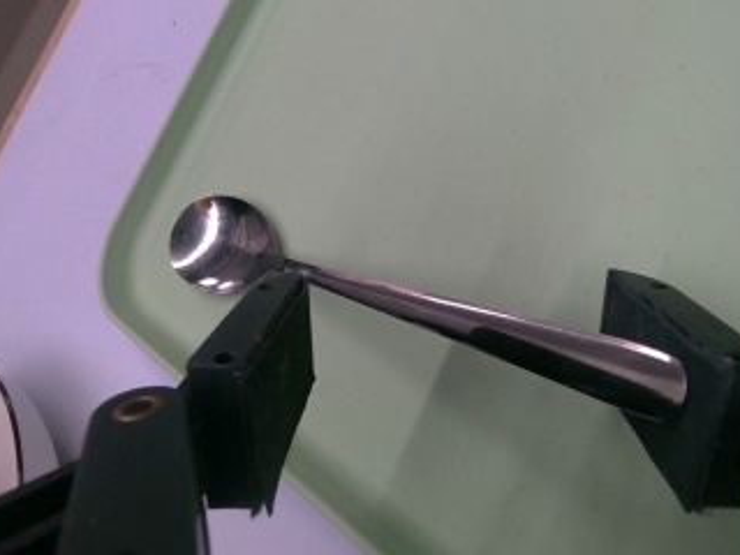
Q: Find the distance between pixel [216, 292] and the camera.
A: 18.8 cm
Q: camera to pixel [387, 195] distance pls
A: 16.1 cm
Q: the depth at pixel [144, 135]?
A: 25.9 cm
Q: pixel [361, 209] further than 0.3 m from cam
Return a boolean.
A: false
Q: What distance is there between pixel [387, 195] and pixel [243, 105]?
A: 9.4 cm
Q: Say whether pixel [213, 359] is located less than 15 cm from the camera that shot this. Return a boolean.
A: true
